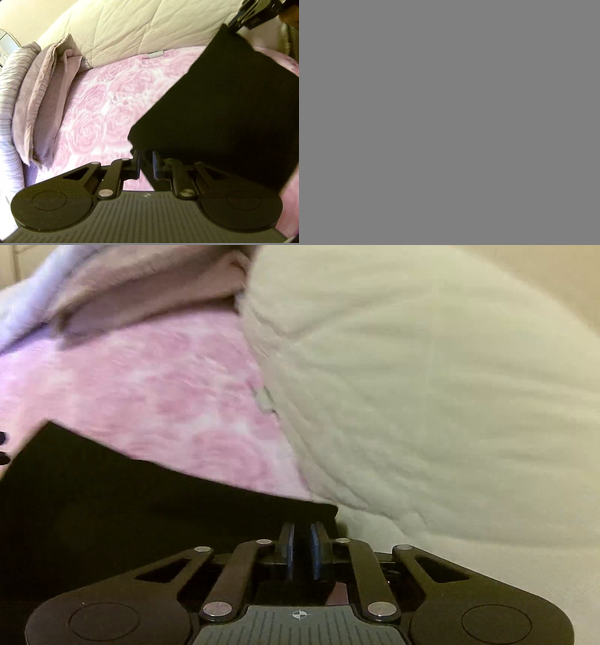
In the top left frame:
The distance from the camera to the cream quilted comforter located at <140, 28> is 261 mm.
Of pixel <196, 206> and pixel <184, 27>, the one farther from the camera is pixel <184, 27>.
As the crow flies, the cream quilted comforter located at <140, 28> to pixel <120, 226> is 337 mm.
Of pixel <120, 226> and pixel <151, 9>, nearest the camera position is pixel <120, 226>.
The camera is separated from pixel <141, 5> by 222 mm.
